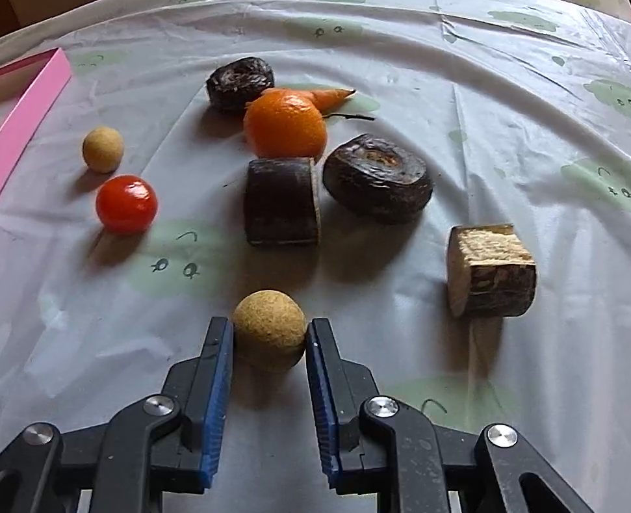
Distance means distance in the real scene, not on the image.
A straight line from the point at (396, 269) to the point at (64, 375) would be 14.1 cm long.
The point at (218, 377) appears at a camera distance of 8.9 cm.
The distance of the point at (218, 377) from the point at (274, 400) is about 4.6 cm.
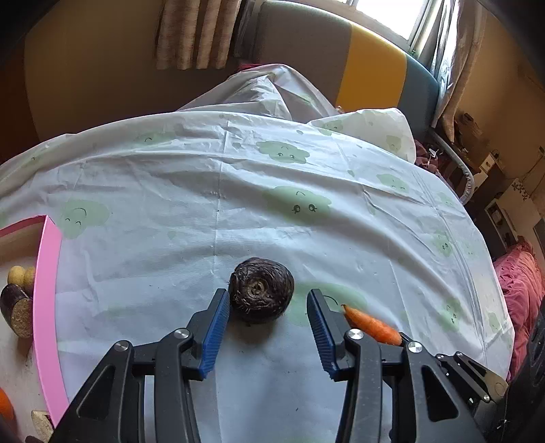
A straight line from the point at (132, 145) to the point at (397, 281) would be 32.9 cm long.
The point at (199, 224) appears at a camera distance of 16.5 cm.
The distance of the point at (228, 60) from the point at (199, 224) is about 87.9 cm.
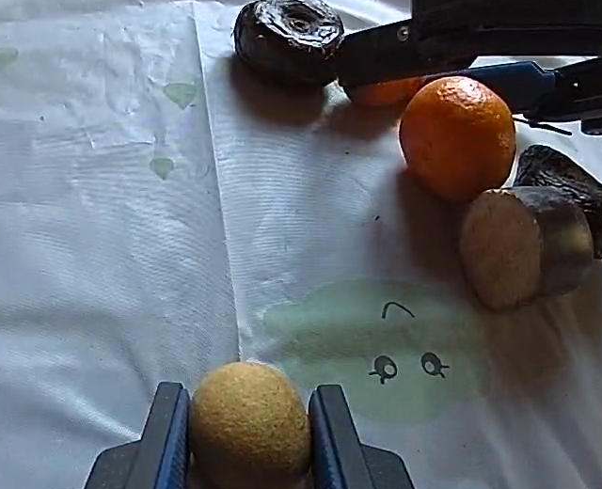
A straight line from the point at (362, 12) to the point at (557, 239) would be 15.9 cm long.
The point at (434, 210) appears at a camera distance of 19.1 cm.
The distance of the point at (474, 93) from the point at (181, 249) is about 10.6 cm.
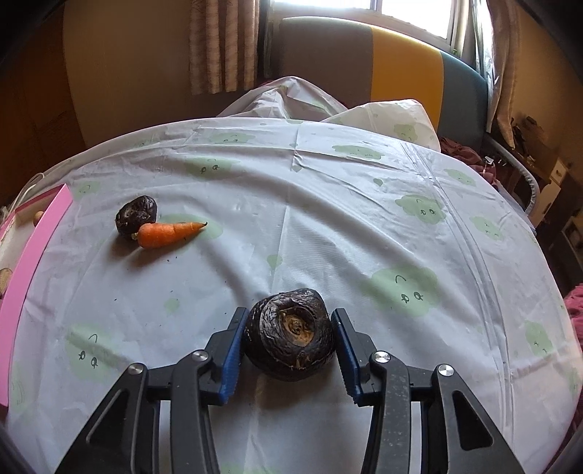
A straight line from the point at (133, 240) to the point at (155, 242) would be 3.8 cm long.
The point at (383, 262) appears at a camera distance of 15.9 cm.
The distance of the point at (270, 337) from the point at (383, 262) is about 10.7 cm.
